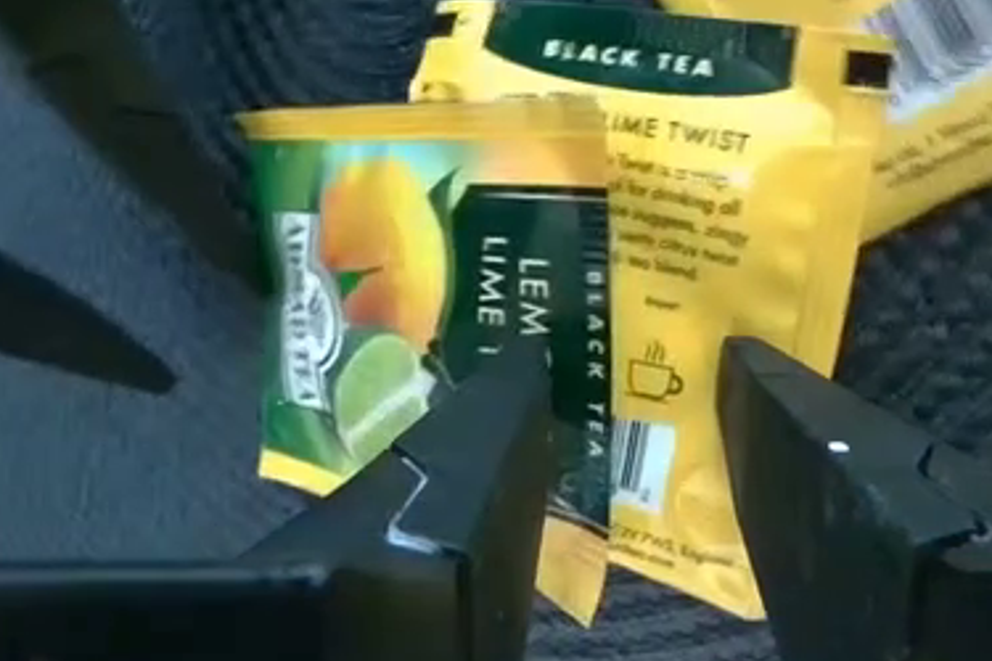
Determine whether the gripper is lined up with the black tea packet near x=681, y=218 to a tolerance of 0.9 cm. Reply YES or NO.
NO.

